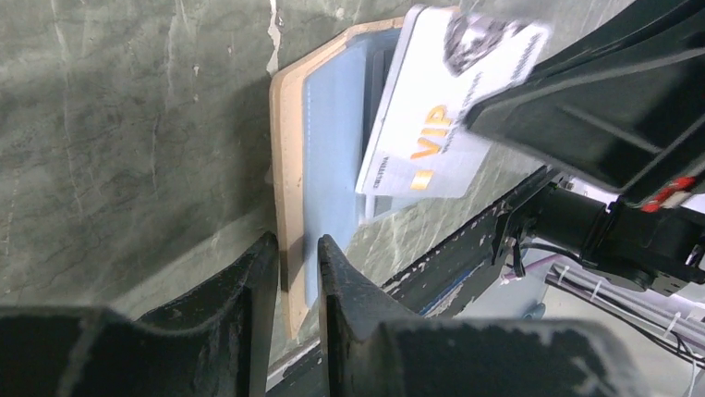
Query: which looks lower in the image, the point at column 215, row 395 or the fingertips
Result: The point at column 215, row 395.
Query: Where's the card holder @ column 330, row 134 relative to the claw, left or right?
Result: Right.
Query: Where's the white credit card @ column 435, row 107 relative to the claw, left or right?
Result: Right.
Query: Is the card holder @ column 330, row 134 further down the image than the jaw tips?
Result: No.
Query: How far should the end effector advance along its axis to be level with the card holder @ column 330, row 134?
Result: 23 mm.
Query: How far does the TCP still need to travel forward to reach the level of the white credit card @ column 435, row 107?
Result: 50 mm.
